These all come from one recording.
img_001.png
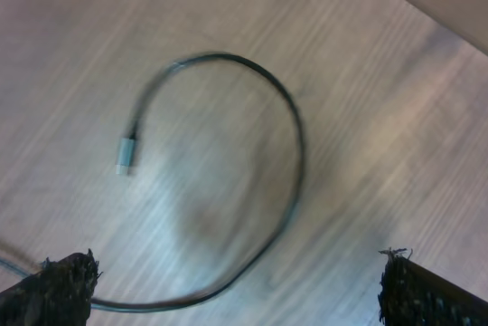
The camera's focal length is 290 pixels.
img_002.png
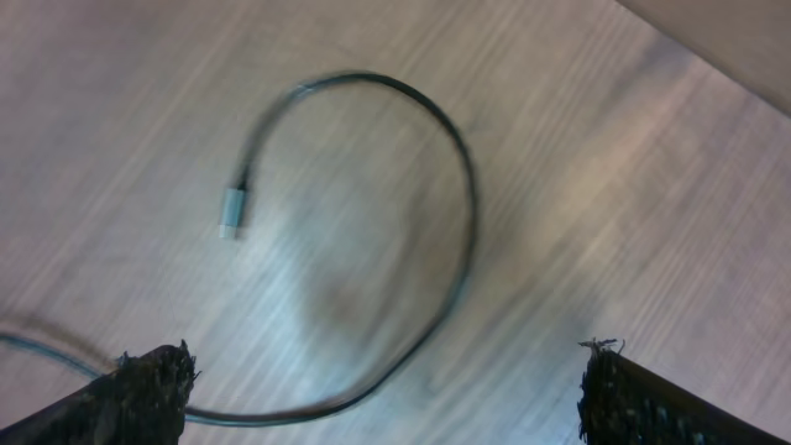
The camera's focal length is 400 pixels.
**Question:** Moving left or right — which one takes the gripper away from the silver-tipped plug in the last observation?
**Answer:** right

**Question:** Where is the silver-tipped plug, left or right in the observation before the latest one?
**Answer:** left

